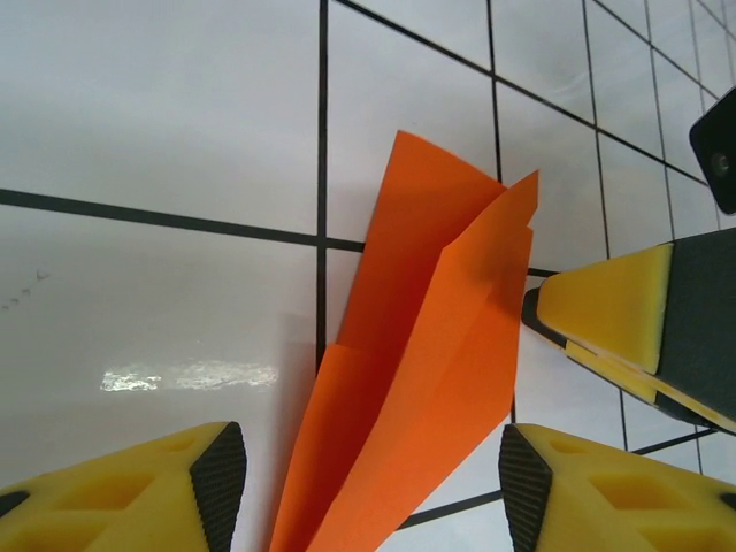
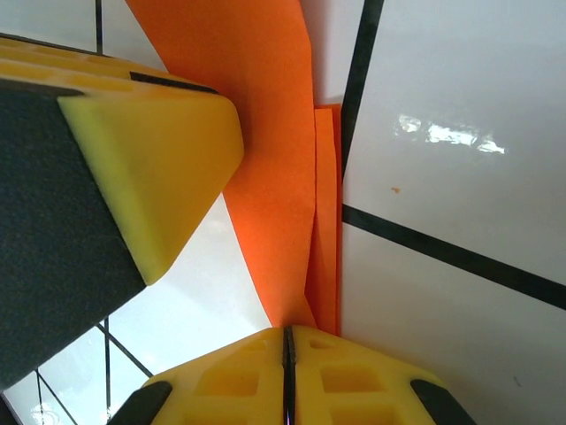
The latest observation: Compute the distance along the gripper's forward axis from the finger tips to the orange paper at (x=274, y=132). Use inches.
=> 0.6
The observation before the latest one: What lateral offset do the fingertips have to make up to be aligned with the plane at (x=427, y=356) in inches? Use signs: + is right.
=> 0.8
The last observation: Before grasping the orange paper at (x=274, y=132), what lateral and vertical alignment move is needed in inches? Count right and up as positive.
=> -0.2, 2.1
